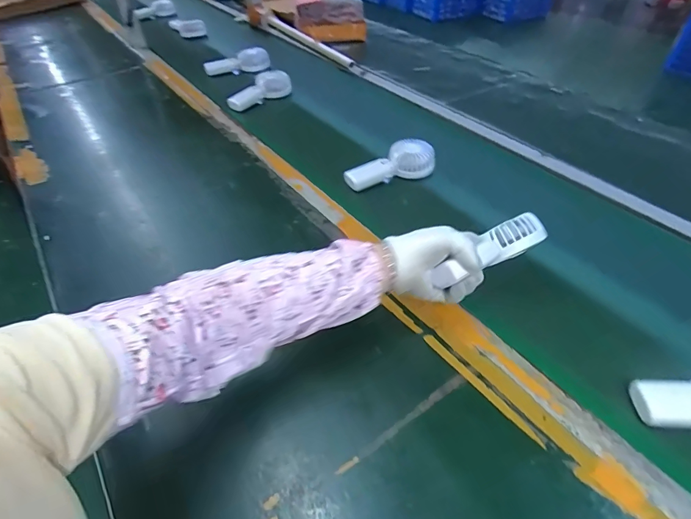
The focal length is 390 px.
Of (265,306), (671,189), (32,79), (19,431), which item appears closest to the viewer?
(19,431)

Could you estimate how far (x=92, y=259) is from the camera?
68.4 centimetres

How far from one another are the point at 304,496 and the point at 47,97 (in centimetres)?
114.9

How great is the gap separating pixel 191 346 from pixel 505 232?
0.397m

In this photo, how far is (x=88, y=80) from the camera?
105.0 centimetres

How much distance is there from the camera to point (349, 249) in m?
0.424

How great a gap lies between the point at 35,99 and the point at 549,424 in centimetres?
130.8

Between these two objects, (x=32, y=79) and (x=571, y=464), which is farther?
(x=32, y=79)

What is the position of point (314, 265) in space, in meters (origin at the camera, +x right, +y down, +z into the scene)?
(-0.033, 0.006, 0.413)

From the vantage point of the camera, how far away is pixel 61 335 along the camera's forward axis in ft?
0.807

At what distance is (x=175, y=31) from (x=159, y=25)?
0.155m

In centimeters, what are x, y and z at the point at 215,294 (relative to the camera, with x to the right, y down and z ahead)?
(-12.0, 3.3, 36.5)

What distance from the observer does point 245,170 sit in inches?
29.59

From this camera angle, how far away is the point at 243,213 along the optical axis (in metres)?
0.711

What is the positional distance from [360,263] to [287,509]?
24.4 cm

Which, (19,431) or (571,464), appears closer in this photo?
(19,431)

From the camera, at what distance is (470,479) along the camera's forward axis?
37.8 centimetres

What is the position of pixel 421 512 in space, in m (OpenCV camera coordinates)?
(0.069, 0.231, 0.360)

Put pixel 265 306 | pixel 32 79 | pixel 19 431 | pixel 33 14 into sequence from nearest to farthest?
pixel 19 431 < pixel 265 306 < pixel 32 79 < pixel 33 14

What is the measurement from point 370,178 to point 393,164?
0.055 metres

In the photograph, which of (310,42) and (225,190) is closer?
(225,190)

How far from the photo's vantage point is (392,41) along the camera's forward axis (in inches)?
50.26

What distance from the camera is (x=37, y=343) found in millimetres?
233
